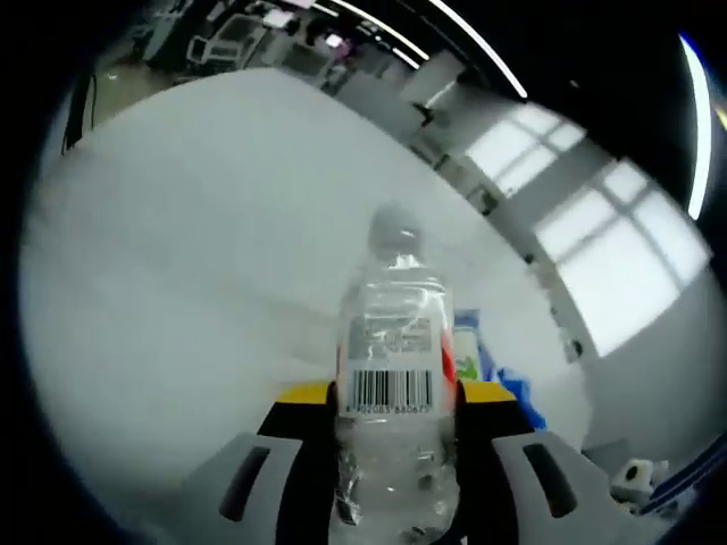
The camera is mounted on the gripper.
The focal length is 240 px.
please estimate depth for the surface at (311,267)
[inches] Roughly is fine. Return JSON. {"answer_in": 8}
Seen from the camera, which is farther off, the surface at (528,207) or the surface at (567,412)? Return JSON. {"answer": "surface at (528,207)"}
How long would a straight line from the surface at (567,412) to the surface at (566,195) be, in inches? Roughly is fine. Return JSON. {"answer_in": 109}
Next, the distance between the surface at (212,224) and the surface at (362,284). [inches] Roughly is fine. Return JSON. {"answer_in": 6}
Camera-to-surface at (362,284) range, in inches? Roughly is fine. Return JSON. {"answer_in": 4}
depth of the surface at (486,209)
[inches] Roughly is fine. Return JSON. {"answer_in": 108}
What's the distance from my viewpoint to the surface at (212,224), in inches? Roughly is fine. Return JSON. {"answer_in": 6}
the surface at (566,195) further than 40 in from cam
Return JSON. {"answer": true}
